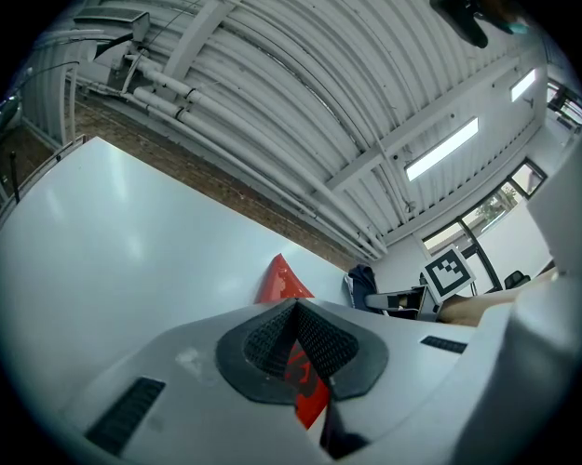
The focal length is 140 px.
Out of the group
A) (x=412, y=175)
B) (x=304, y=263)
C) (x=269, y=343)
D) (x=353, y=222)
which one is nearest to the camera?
(x=269, y=343)

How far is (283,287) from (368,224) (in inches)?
100.28

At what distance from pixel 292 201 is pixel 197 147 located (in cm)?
96.7

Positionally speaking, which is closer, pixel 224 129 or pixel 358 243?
pixel 224 129

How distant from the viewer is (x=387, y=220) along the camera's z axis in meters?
2.24

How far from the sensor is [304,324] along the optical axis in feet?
0.29

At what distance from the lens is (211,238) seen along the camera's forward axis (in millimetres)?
119

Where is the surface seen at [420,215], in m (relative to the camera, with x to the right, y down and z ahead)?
(2.457, -0.317, 2.094)

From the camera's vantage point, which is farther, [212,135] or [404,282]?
[404,282]

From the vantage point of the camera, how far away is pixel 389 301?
0.646 feet

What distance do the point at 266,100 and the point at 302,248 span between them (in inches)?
54.76

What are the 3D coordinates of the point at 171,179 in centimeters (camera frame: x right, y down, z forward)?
(-11.8, -5.1, 11.0)

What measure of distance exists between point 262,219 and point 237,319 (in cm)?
108.6

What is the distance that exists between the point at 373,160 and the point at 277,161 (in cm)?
98.2

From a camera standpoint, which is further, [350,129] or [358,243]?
[358,243]

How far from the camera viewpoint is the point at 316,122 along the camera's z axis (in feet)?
3.60

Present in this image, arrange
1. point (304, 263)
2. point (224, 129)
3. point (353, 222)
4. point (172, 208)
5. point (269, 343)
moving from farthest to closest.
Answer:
1. point (353, 222)
2. point (224, 129)
3. point (304, 263)
4. point (172, 208)
5. point (269, 343)

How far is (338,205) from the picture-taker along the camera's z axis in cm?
139.6

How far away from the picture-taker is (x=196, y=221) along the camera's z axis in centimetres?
11.5

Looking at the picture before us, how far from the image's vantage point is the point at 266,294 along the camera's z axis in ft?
0.40

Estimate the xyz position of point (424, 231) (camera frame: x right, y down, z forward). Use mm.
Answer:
(2533, -14, 2078)

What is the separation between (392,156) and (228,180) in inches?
70.31

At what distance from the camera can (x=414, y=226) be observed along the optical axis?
2.13 meters
